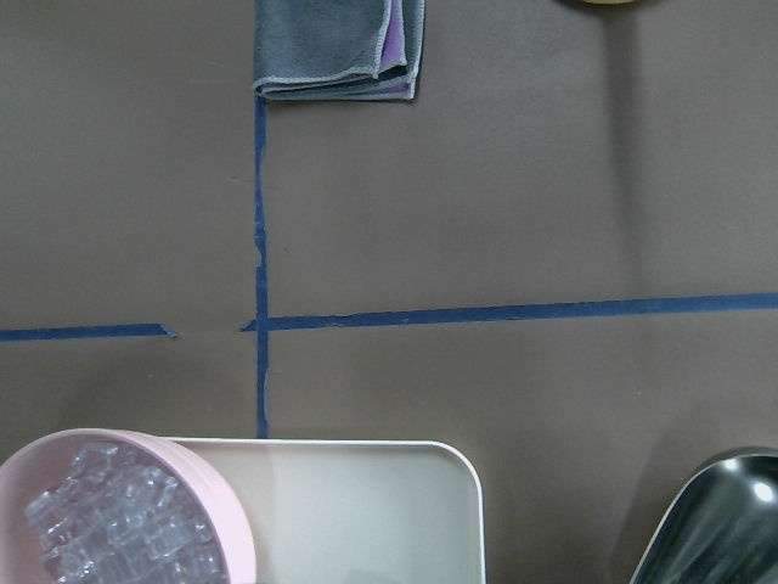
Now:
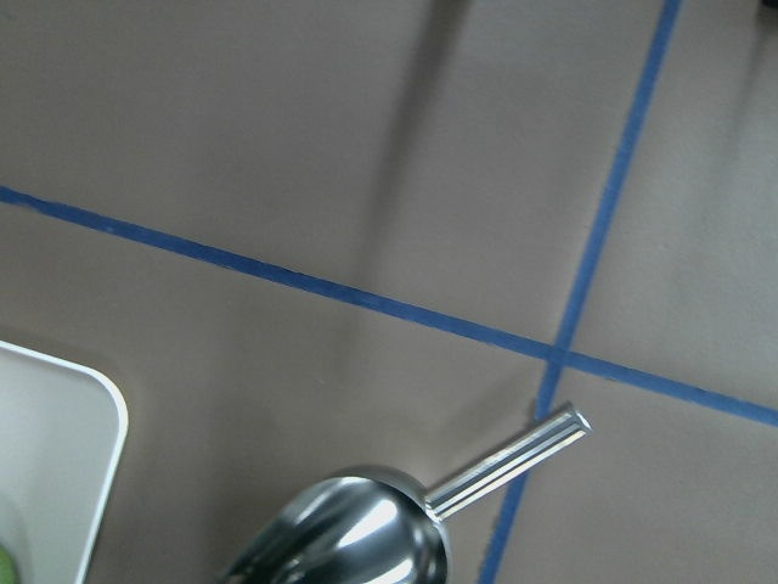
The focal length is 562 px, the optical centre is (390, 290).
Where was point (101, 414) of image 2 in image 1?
[450, 480]
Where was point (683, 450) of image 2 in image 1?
out of view
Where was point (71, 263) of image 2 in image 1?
[383, 359]
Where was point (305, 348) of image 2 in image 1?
[610, 366]
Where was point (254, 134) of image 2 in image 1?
[500, 203]
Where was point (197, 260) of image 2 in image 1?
[487, 322]
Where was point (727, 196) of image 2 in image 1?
out of view
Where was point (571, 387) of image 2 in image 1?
out of view
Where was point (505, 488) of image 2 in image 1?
out of view
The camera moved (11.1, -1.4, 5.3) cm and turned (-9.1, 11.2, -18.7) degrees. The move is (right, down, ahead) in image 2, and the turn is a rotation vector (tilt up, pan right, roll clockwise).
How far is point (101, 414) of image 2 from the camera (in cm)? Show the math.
Same point in image 1: (450, 480)
Lens distortion: small
Without the rotation = (450, 480) rotated by (9.1, -11.2, 18.7) degrees = (293, 378)
Shift in x = 293 - 101 = 192 px
Pixels from centre = 293 - 390 = -97 px
Depth = (focal length × move right - pixels from centre × move ahead) / shift = (562 × 11.1 - (-97) × 5.3) / 192 = (6238.2 - (-514.1)) / 192 = 6752.3 / 192 = 35.2 cm
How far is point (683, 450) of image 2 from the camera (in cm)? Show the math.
Same point in image 1: out of view, so can't triangulate
Estimated depth ≈ 34.4 cm
